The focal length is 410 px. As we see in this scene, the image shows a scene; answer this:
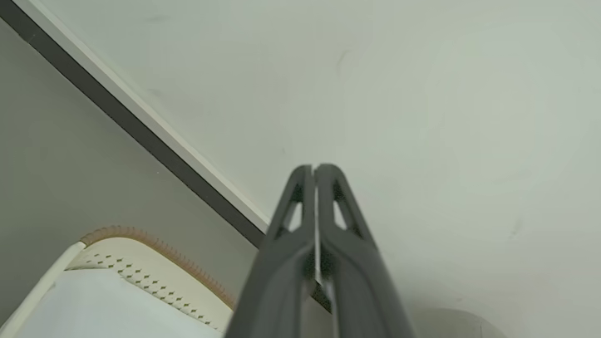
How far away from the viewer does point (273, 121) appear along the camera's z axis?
0.634 metres

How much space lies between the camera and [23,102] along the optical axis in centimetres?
56.2

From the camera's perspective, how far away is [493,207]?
674mm

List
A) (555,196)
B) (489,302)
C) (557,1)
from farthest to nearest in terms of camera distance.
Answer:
(489,302), (555,196), (557,1)

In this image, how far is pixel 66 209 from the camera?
548 millimetres

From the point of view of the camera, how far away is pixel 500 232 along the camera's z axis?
0.705 m

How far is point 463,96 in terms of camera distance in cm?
56.4

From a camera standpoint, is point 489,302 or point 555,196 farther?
point 489,302

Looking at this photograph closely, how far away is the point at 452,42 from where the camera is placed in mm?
522

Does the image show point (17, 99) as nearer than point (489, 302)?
Yes

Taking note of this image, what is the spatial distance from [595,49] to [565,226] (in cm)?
31.3

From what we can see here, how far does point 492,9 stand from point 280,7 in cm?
27.0

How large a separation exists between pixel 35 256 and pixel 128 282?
0.121 metres

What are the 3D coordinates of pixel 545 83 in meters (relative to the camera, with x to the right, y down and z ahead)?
(0.334, -0.117, 0.536)

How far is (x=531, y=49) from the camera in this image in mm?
512

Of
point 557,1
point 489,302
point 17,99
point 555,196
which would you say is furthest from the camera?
point 489,302

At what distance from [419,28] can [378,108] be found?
0.128 metres

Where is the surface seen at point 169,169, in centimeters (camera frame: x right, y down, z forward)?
(-23.0, 0.1, 71.8)

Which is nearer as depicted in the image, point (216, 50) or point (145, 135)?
point (216, 50)

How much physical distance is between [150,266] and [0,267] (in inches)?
6.61

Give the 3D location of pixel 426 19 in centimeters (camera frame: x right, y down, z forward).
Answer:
(16.2, -19.3, 50.8)

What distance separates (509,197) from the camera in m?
0.657

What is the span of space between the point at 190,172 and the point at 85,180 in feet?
0.569
